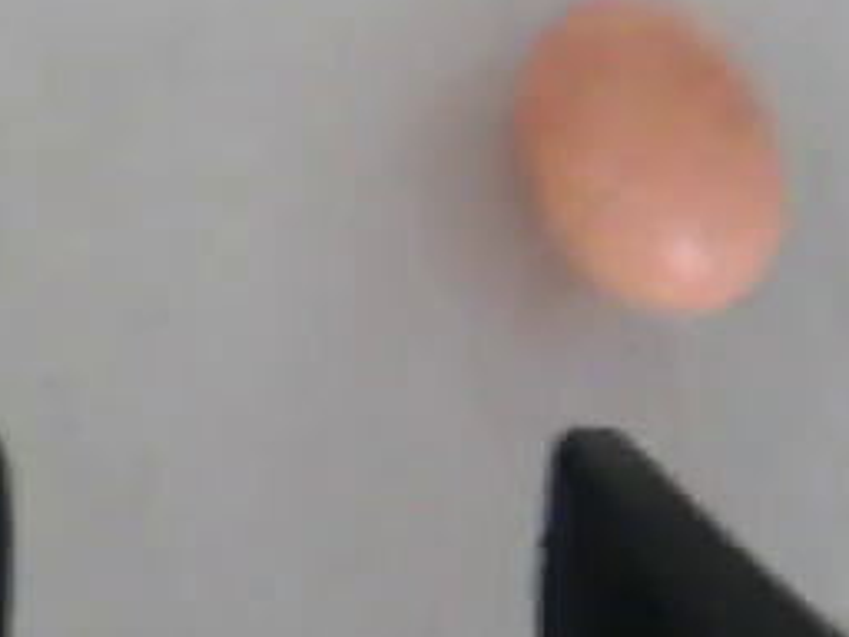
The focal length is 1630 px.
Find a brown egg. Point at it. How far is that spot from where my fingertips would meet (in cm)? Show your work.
Where the fingertips would meet: at (288, 541), depth ~ 12.0 cm
Brown egg: at (651, 160), depth ~ 27.5 cm
Ahead = object depth - fingertip depth = 27.5 - 12.0 = 15.5 cm
Right of the fingertips ~ 6.0 cm
Down from the fingertips ~ -2.3 cm
Total distance = sqrt(ahead**2 + right**2 + down**2) = sqrt(15.5**2 + 6.0**2 + (-2.3)**2) = 16.8 cm
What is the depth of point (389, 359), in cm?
29.1
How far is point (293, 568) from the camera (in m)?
0.28
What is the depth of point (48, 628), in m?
0.26
